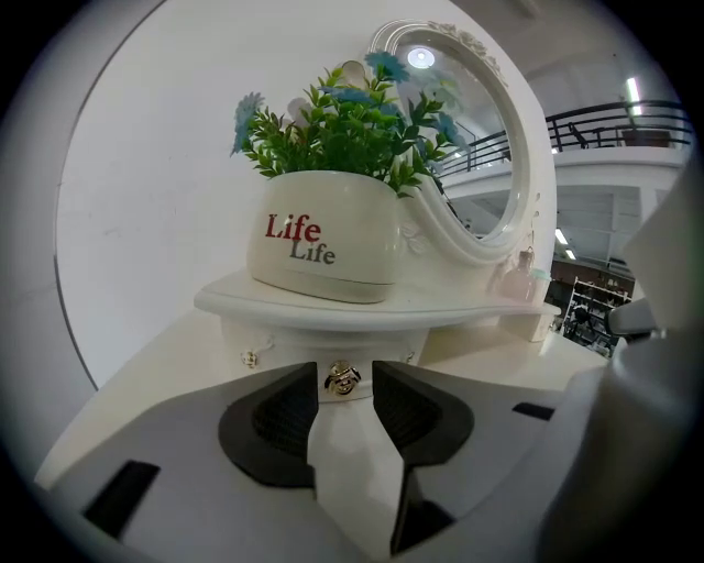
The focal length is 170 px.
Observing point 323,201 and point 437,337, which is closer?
point 323,201

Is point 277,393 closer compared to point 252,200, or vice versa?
point 277,393

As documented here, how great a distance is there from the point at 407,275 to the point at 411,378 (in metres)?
0.19

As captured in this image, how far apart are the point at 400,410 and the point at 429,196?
0.812 ft

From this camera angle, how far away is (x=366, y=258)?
9.6 cm

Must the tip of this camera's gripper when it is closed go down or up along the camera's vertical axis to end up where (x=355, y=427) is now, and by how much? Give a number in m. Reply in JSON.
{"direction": "down", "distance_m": 0.057}

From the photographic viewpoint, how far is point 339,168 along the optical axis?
93mm

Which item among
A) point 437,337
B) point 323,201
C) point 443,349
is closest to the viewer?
point 323,201

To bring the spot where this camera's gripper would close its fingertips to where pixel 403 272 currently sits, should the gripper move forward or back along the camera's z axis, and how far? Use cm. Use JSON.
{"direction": "forward", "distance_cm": 13.0}

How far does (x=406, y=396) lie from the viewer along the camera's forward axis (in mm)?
64

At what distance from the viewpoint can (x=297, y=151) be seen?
95mm

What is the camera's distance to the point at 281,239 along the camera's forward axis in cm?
9.0

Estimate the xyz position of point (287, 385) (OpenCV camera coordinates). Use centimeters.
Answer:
(-3.0, 5.2, 7.3)

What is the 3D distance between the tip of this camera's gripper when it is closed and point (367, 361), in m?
0.009

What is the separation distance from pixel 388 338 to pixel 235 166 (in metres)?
0.28

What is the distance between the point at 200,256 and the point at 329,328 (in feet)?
0.77

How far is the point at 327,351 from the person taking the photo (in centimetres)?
10.0

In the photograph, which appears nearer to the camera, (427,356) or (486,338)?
(427,356)

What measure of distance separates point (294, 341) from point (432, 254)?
9.55 inches

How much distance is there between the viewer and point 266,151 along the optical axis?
0.11 metres

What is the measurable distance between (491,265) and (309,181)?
383 millimetres

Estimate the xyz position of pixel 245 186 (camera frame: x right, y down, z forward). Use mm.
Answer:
(-139, -131, 187)

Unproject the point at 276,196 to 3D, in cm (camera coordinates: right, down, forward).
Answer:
(-4.5, -5.4, 9.3)

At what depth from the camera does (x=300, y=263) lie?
3.53 inches

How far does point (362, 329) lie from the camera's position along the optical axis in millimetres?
91

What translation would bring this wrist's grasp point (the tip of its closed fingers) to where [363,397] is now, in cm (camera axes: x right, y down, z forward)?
(0.5, 4.5, 1.4)

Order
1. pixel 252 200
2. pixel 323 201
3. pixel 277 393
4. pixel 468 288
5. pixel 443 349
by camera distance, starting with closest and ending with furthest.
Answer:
1. pixel 277 393
2. pixel 323 201
3. pixel 252 200
4. pixel 443 349
5. pixel 468 288
